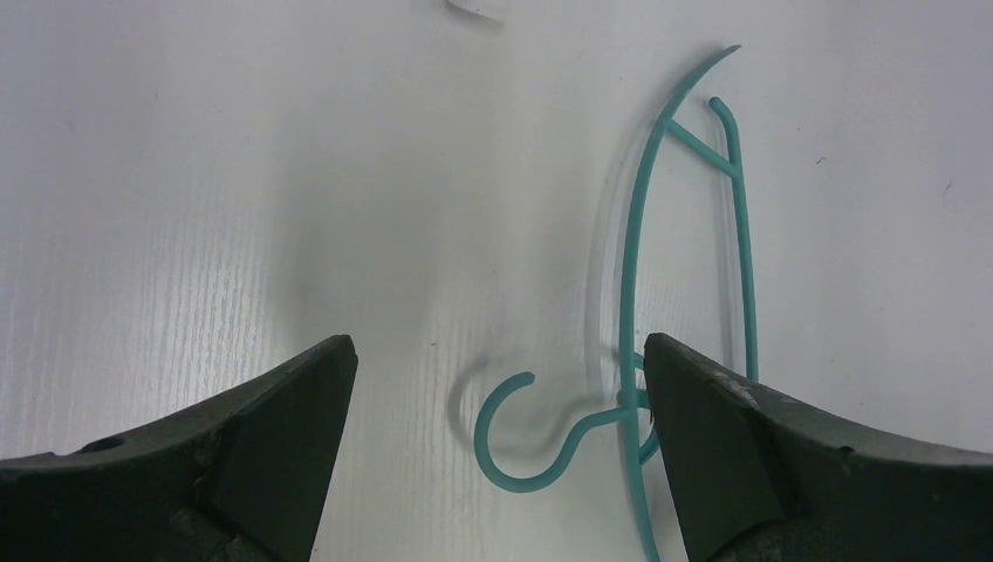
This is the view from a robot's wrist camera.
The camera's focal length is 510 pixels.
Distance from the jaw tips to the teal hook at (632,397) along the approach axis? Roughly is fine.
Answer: Around 48 mm forward.
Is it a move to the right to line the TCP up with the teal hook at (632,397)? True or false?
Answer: true
